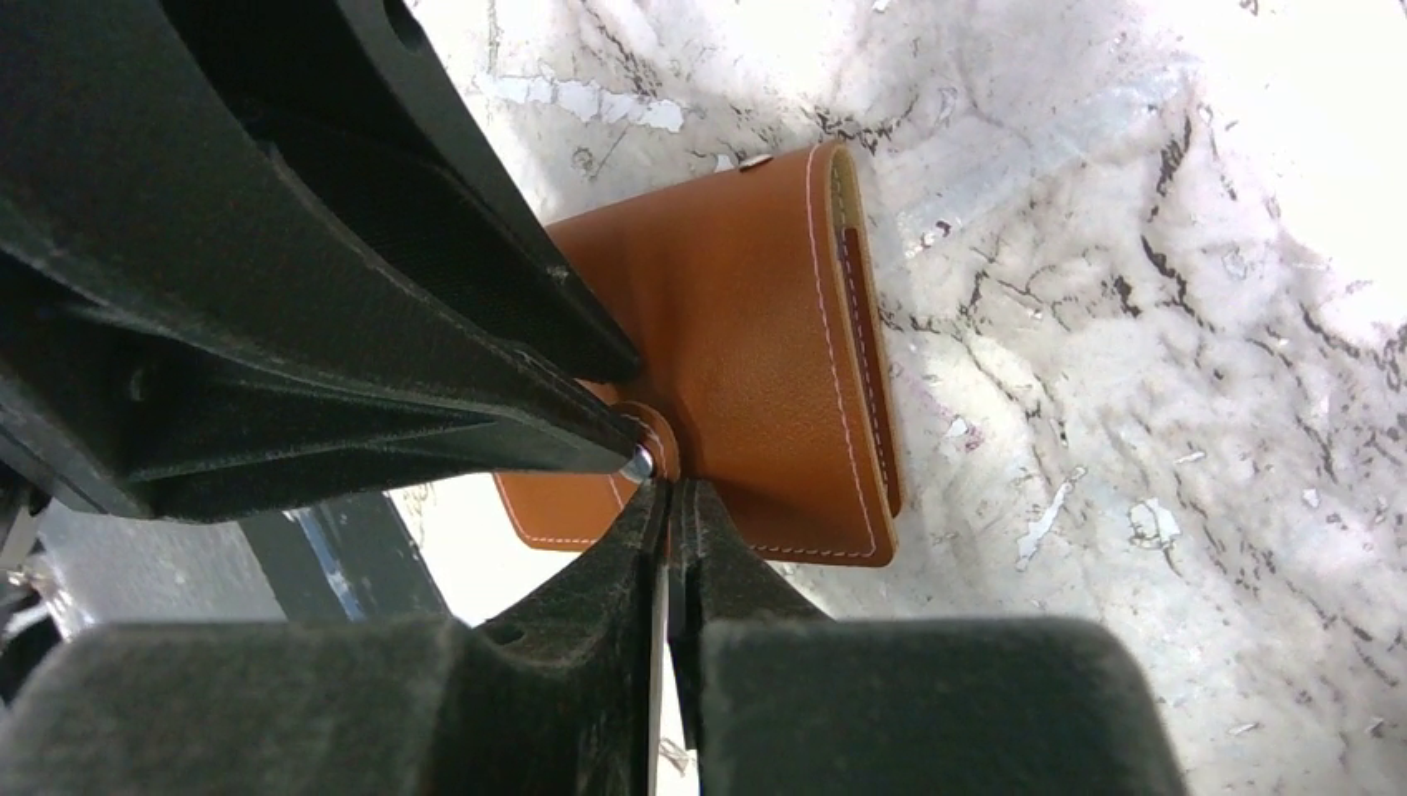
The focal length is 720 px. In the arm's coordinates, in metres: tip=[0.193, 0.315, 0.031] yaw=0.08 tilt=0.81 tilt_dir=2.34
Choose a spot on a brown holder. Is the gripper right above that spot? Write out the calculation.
Brown holder: pixel (720, 264)
Spot straight below the gripper: (727, 462)
Error right in the image ~ 0.010 m
Error up in the image ~ 0.047 m
Image right, in the arm's axes = (cos(yaw), sin(yaw)) = (cos(0.08), sin(0.08)) = (0.997, 0.080)
Image up, in the arm's axes = (-sin(yaw), cos(yaw)) = (-0.080, 0.997)
Move = error right * image right + error up * image up = 0.010 * (0.997, 0.080) + 0.047 * (-0.080, 0.997) = (0.006, 0.048) m
New position = tip + move = (0.193, 0.315) + (0.006, 0.048) = (0.199, 0.363) m
Length of the move = sqrt(0.006**2 + 0.048**2) = 0.048 m
Lined up (within 0.02 m)? 0.048 >= 0.02, so no
